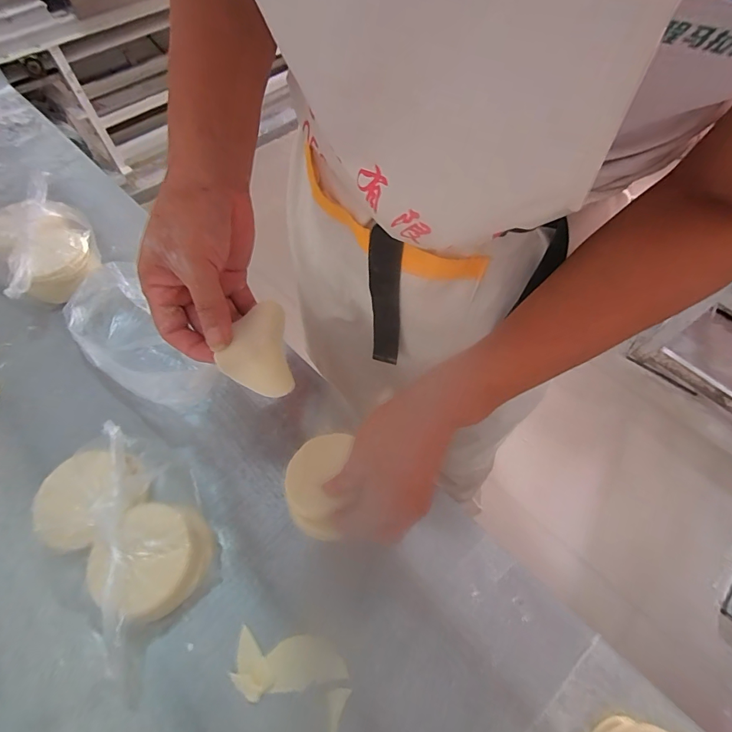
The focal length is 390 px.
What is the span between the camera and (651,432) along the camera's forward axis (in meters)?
1.426

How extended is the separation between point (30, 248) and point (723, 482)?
74.15 inches

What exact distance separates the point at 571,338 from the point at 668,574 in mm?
1305

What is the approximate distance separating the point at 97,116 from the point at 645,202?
2309 mm

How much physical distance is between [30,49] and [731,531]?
2.949 metres

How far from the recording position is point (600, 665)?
351 millimetres

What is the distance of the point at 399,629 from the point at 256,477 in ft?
0.659

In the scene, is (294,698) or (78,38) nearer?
(294,698)

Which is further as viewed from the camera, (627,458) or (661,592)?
(627,458)

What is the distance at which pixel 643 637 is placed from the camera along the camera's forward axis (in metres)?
1.051

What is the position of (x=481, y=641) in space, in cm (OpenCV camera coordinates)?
(10.3, 24.7, 35.3)

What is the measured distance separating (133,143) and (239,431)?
224.4 cm

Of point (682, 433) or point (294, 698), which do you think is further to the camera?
point (682, 433)

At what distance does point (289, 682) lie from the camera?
330 mm

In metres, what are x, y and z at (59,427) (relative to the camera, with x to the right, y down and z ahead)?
(-0.355, 0.070, 0.451)

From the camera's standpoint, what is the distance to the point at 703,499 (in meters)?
1.283

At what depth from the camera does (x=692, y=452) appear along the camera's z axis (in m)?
1.374

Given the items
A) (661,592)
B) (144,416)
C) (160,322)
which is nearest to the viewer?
(160,322)

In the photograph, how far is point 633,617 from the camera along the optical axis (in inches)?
42.66

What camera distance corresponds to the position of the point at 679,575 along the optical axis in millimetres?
1164

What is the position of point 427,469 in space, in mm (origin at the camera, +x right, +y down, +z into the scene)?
(48, 79, 304)

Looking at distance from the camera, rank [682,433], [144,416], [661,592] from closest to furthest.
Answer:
[144,416]
[661,592]
[682,433]

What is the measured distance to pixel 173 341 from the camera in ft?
1.051
